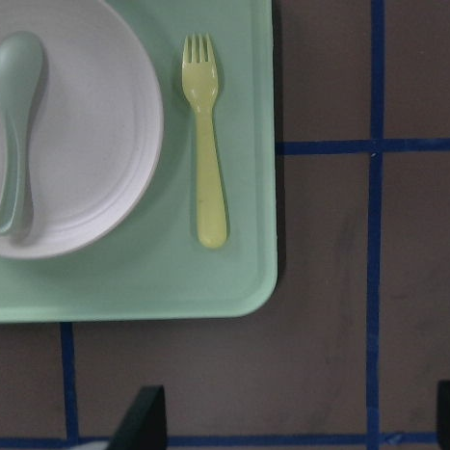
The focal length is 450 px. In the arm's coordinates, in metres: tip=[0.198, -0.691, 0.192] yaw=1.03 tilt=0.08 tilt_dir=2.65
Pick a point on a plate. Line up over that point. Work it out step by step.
Plate: at (96, 124)
Where the gripper would land: (283, 300)
Error right in the picture ~ -0.137 m
Error up in the picture ~ 0.137 m
Picture right, in the arm's axes = (cos(yaw), sin(yaw)) = (cos(1.03), sin(1.03)) = (0.515, 0.857)
Picture up, in the arm's axes = (-sin(yaw), cos(yaw)) = (-0.857, 0.515)
Move = error right * picture right + error up * picture up = -0.137 * (0.515, 0.857) + 0.137 * (-0.857, 0.515) = (-0.188, -0.047) m
New position = tip + move = (0.198, -0.691) + (-0.188, -0.047) = (0.010, -0.738) m
Distance to move = sqrt((-0.188)**2 + (-0.047)**2) = 0.194 m
Lined up before moving (within 0.02 m)? 0.194 >= 0.02, so no
